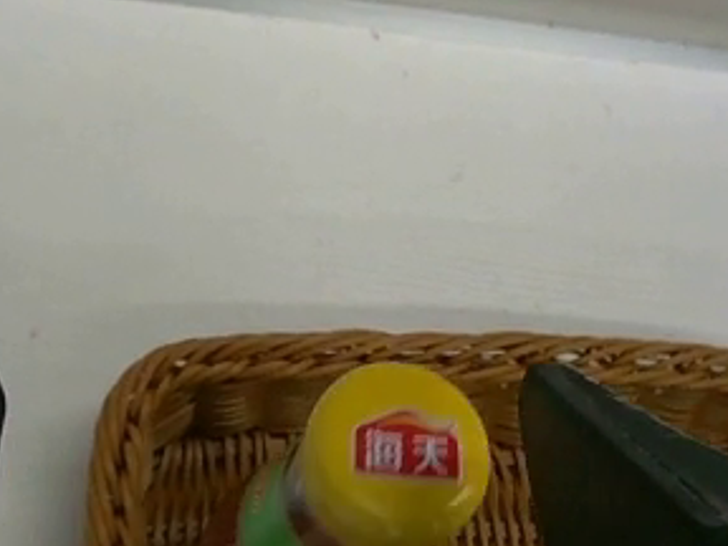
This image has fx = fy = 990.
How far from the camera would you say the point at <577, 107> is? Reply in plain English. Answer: It's about 48.2cm away.
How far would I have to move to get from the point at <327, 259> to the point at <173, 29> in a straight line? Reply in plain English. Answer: About 13.5cm.
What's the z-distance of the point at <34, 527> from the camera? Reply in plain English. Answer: It's 33.8cm away.
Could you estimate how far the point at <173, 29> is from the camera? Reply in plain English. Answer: 45.0cm, roughly.
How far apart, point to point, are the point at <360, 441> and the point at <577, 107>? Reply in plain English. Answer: Around 34.4cm, point to point.
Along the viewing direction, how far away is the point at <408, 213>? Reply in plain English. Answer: I'd say 43.3cm.
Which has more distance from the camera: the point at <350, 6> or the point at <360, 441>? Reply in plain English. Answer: It's the point at <350, 6>.
